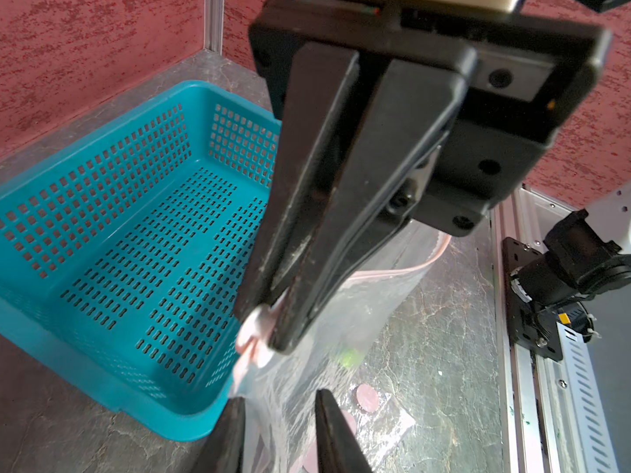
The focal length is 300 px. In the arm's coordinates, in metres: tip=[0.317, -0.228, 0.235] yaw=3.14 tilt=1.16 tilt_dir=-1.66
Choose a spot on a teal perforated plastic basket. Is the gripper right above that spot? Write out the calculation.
Teal perforated plastic basket: at (95, 259)
Going straight down, the gripper lands at: (232, 460)
Gap right in the image ≈ -0.179 m
Gap up in the image ≈ 0.180 m
Image right, in the arm's axes = (cos(yaw), sin(yaw)) = (cos(3.14), sin(3.14)) = (-1.000, 0.002)
Image up, in the arm's axes = (-sin(yaw), cos(yaw)) = (-0.002, -1.000)
Move = gap right × image right + gap up × image up = -0.179 × (-1.000, 0.002) + 0.180 × (-0.002, -1.000) = (0.179, -0.180) m
Goal = tip + move = (0.317, -0.228) + (0.179, -0.180) = (0.496, -0.408) m
Length of the move = √(0.179² + (-0.180)²) = 0.254 m
Lined up (within 0.02 m)? 0.254 ≥ 0.02, so no
